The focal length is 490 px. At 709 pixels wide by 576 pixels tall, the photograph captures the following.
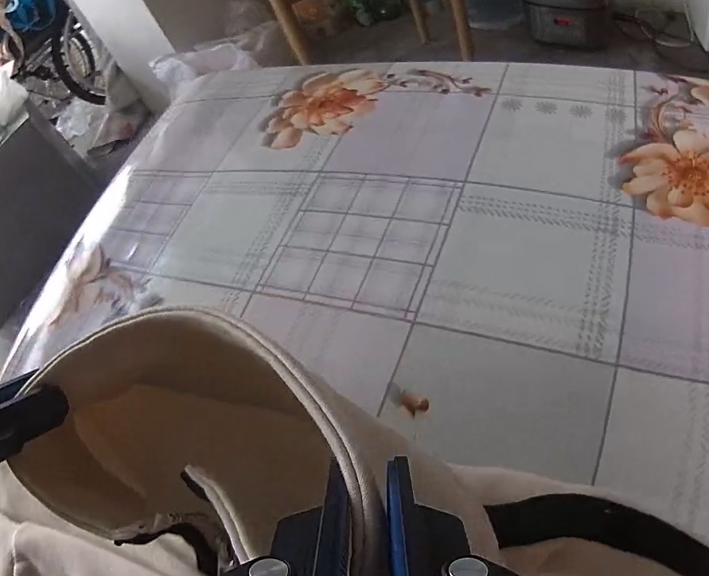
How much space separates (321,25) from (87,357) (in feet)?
4.818

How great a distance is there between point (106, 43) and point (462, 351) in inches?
65.03

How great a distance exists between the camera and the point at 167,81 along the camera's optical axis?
128.0 cm

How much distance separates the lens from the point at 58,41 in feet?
4.661

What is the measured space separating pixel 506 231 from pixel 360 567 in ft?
0.675

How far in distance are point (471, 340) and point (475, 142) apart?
0.145m

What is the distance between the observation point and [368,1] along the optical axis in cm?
140.7

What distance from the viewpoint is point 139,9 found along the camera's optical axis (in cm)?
117.5

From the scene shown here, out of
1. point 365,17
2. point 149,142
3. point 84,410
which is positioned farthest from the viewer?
point 365,17

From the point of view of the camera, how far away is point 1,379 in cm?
33.0

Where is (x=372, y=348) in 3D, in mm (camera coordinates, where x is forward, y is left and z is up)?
(240, -9, -30)

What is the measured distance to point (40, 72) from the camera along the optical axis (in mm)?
1429

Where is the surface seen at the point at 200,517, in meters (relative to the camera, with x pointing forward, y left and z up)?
(0.158, 0.057, -0.082)

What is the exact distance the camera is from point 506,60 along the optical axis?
1.132 metres

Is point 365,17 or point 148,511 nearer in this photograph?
point 148,511

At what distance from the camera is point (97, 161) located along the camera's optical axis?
5.100 ft

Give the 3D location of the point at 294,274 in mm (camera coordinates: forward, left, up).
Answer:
(284, 35, 8)

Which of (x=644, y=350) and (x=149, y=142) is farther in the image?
(x=149, y=142)

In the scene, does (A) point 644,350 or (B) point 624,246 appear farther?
(B) point 624,246

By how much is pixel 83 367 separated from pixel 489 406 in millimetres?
169

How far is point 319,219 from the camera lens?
30.4 centimetres

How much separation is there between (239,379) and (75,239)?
32.4 centimetres

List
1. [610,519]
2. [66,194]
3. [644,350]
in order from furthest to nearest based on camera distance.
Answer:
[66,194] → [644,350] → [610,519]
